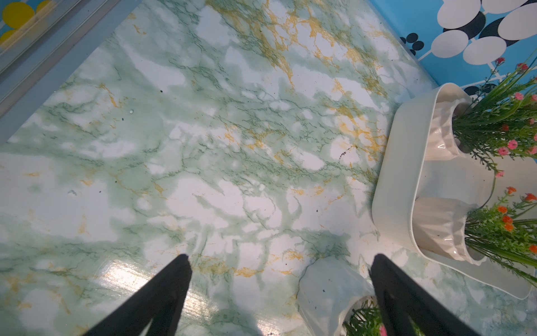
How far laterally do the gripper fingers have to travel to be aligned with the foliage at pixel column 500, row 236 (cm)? right 29 cm
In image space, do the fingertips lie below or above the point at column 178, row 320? above
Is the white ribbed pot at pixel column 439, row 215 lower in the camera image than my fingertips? no
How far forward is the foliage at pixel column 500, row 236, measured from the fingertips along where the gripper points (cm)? about 11 cm
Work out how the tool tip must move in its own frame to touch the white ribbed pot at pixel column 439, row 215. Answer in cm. right 25 cm, then down 12 cm, then forward 16 cm
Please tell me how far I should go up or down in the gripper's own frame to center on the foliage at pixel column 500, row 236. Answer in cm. down 10 cm
